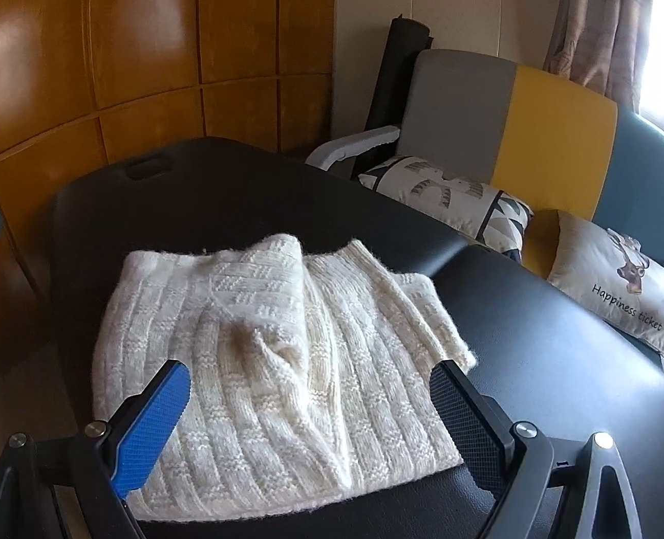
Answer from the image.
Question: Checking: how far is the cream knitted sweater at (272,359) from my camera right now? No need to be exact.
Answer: 20 cm.

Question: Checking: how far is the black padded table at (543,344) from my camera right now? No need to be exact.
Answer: 30 cm.

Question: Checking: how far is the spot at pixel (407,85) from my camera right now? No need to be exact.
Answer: 106 cm.

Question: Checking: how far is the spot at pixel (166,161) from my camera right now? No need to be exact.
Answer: 75 cm.

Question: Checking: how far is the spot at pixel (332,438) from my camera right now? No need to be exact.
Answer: 20 cm.

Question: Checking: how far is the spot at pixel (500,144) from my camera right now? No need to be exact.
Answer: 86 cm.

